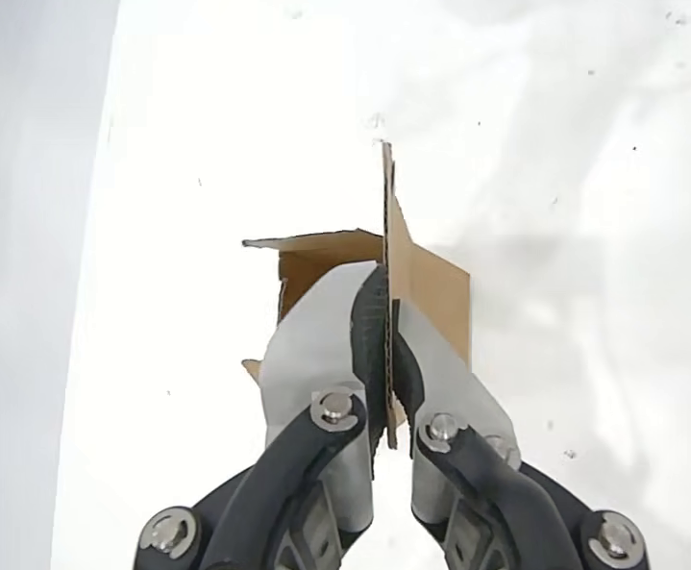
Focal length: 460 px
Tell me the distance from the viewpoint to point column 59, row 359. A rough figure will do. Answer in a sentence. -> The distance from the camera to point column 59, row 359 is 1492 millimetres.
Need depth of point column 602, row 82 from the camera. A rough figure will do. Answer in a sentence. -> Point column 602, row 82 is at a depth of 262 millimetres.
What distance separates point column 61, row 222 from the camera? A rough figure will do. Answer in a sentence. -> Seen from the camera, point column 61, row 222 lies at a depth of 1593 millimetres.
